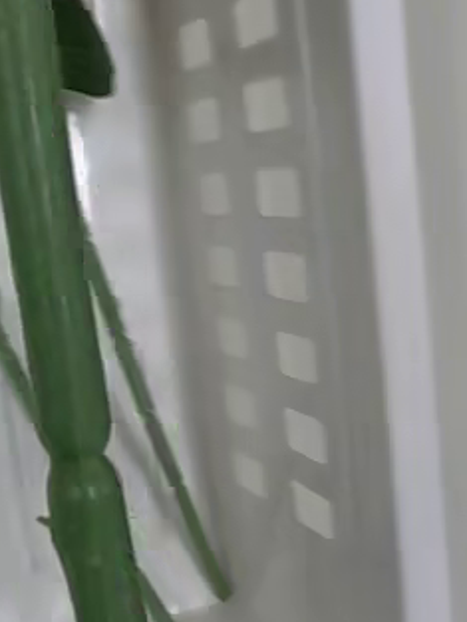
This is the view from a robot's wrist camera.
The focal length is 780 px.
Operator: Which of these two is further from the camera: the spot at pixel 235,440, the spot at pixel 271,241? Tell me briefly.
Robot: The spot at pixel 235,440.
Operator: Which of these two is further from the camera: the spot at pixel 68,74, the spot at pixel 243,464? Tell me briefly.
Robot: The spot at pixel 243,464.
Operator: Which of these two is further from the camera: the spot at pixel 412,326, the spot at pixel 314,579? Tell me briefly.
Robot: The spot at pixel 314,579.
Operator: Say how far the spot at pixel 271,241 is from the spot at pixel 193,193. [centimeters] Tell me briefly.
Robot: The distance is about 4.9 centimeters.
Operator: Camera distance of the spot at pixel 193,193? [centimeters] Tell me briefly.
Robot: That's 27.5 centimeters.
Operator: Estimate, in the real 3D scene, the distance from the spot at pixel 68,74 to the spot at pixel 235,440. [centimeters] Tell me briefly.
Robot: It's about 13.9 centimeters.
